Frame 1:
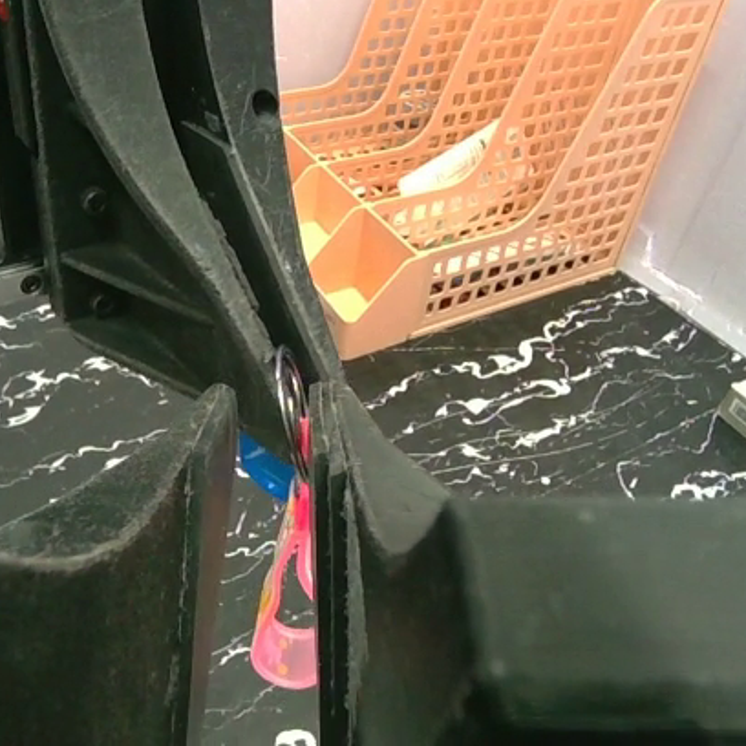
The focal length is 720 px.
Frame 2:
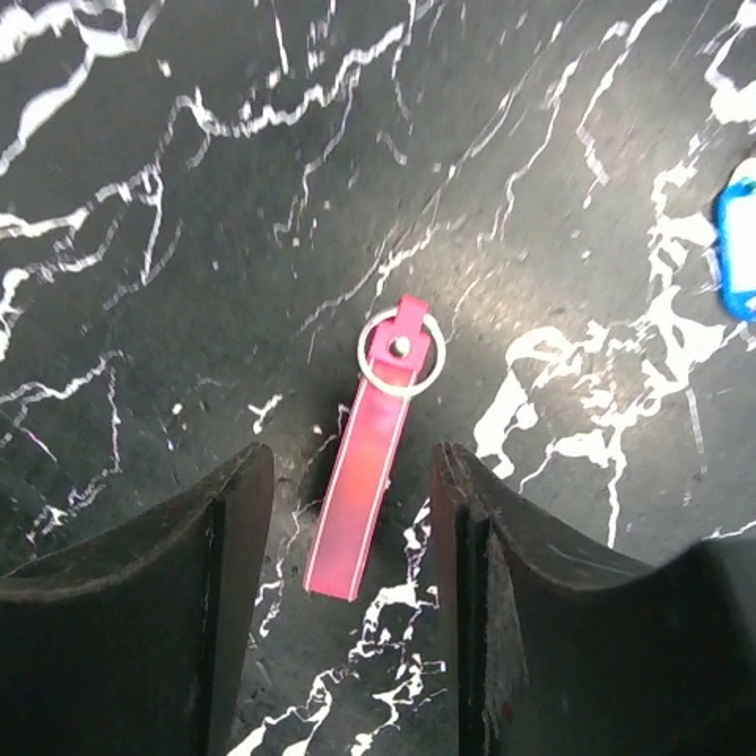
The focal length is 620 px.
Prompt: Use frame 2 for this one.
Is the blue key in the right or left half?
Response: right

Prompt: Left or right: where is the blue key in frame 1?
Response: left

